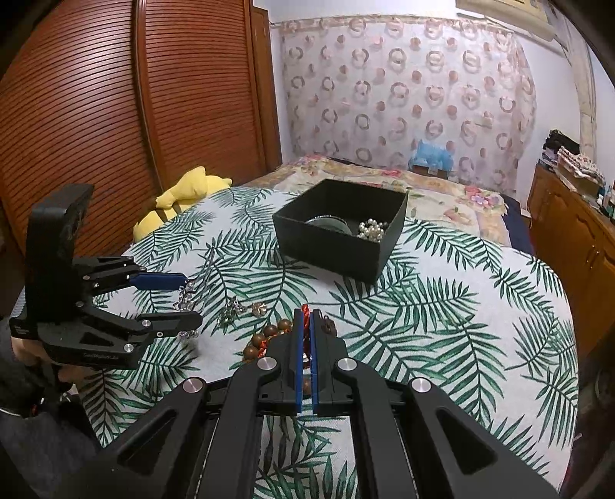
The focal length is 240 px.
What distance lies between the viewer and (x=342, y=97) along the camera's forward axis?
1737 millimetres

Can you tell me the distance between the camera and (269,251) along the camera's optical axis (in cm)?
30.8

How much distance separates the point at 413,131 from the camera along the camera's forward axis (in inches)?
64.75

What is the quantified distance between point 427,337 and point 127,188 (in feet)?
3.523

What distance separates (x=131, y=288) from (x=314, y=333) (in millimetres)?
304

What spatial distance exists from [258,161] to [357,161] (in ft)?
3.521

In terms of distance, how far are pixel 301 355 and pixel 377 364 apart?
0.385 feet

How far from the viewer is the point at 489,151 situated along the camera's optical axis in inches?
52.81

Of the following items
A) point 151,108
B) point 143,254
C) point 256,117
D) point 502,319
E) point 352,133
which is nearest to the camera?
point 502,319

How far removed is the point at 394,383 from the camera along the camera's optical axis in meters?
0.071

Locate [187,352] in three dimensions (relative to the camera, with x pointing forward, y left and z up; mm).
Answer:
(196, 115, -90)

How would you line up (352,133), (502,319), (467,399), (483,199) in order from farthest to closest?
1. (352,133)
2. (483,199)
3. (502,319)
4. (467,399)

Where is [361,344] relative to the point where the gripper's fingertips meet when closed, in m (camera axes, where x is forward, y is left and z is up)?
(0.063, -0.046, -0.038)

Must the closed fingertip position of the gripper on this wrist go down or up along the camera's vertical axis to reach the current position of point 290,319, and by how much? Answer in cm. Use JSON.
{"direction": "down", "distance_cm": 2.1}

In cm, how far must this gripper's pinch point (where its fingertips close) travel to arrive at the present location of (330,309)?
10.0

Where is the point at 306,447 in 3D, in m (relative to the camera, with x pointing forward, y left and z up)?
(0.128, 0.000, -0.133)

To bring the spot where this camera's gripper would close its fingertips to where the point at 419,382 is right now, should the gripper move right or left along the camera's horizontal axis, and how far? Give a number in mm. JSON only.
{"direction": "right", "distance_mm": 37}

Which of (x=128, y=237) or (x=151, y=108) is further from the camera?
(x=128, y=237)

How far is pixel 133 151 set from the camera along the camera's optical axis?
705 mm

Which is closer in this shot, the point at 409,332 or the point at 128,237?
the point at 409,332

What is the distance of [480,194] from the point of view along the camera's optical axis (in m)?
1.045

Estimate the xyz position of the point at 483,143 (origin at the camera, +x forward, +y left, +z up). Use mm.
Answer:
(1348, -1437, 941)

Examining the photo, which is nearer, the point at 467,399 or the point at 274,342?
the point at 274,342

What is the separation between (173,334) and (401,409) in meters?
0.162

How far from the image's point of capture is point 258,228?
1.165ft

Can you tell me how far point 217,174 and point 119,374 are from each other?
3.743 feet

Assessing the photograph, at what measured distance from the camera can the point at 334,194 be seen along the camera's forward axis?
0.342 m
